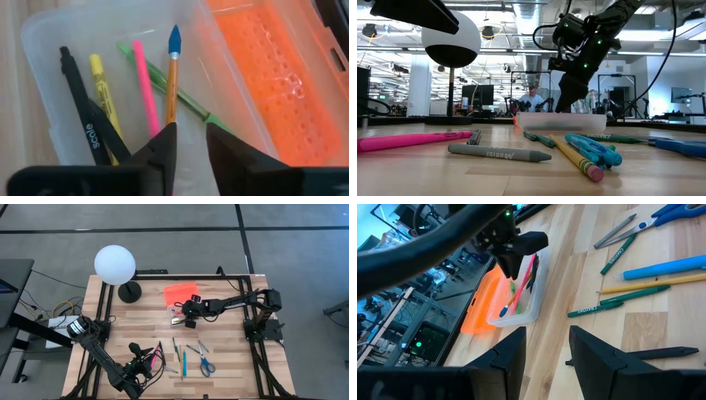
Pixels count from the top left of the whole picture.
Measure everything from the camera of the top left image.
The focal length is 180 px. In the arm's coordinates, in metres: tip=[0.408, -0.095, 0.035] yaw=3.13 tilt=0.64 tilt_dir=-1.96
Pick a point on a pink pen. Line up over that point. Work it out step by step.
Pink pen: pixel (145, 87)
Going straight down, the gripper lands at: (171, 132)
Offset right in the picture ~ -0.025 m
Offset up in the picture ~ 0.036 m
Picture right, in the arm's axes = (cos(yaw), sin(yaw)) = (cos(3.13), sin(3.13)) = (-1.000, 0.012)
Picture up, in the arm's axes = (-sin(yaw), cos(yaw)) = (-0.012, -1.000)
Move = offset right * picture right + offset up * picture up = -0.025 * (-1.000, 0.012) + 0.036 * (-0.012, -1.000) = (0.025, -0.036) m
Target = tip + move = (0.408, -0.095) + (0.025, -0.036) = (0.433, -0.131) m
Length of the move = sqrt(0.025**2 + (-0.036)**2) = 0.044 m
Lined up already (within 0.02 m)? 0.044 >= 0.02, so no
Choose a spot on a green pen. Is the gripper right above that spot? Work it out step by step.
Green pen: pixel (189, 101)
Going straight down, the gripper lands at: (171, 132)
Offset right in the picture ~ 0.012 m
Offset up in the picture ~ 0.026 m
Picture right, in the arm's axes = (cos(yaw), sin(yaw)) = (cos(3.13), sin(3.13)) = (-1.000, 0.012)
Picture up, in the arm's axes = (-sin(yaw), cos(yaw)) = (-0.012, -1.000)
Move = offset right * picture right + offset up * picture up = 0.012 * (-1.000, 0.012) + 0.026 * (-0.012, -1.000) = (-0.012, -0.026) m
Target = tip + move = (0.408, -0.095) + (-0.012, -0.026) = (0.396, -0.121) m
Length of the move = sqrt((-0.012)**2 + (-0.026)**2) = 0.029 m
Lined up (within 0.02 m)? 0.029 >= 0.02, so no
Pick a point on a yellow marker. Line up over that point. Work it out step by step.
Yellow marker: pixel (104, 90)
Going straight down, the gripper lands at: (171, 132)
Offset right in the picture ~ -0.057 m
Offset up in the picture ~ 0.030 m
Picture right, in the arm's axes = (cos(yaw), sin(yaw)) = (cos(3.13), sin(3.13)) = (-1.000, 0.012)
Picture up, in the arm's axes = (-sin(yaw), cos(yaw)) = (-0.012, -1.000)
Move = offset right * picture right + offset up * picture up = -0.057 * (-1.000, 0.012) + 0.030 * (-0.012, -1.000) = (0.057, -0.031) m
Target = tip + move = (0.408, -0.095) + (0.057, -0.031) = (0.465, -0.126) m
Length of the move = sqrt(0.057**2 + (-0.031)**2) = 0.065 m
Lined up already (within 0.02 m)? 0.065 >= 0.02, so no
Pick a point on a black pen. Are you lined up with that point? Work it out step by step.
Black pen: pixel (79, 103)
Going straight down, the gripper lands at: (171, 132)
Offset right in the picture ~ -0.075 m
Offset up in the picture ~ 0.019 m
Picture right, in the arm's axes = (cos(yaw), sin(yaw)) = (cos(3.13), sin(3.13)) = (-1.000, 0.012)
Picture up, in the arm's axes = (-sin(yaw), cos(yaw)) = (-0.012, -1.000)
Move = offset right * picture right + offset up * picture up = -0.075 * (-1.000, 0.012) + 0.019 * (-0.012, -1.000) = (0.075, -0.020) m
Target = tip + move = (0.408, -0.095) + (0.075, -0.020) = (0.483, -0.115) m
Length of the move = sqrt(0.075**2 + (-0.020)**2) = 0.078 m
Lined up (within 0.02 m)? 0.078 >= 0.02, so no
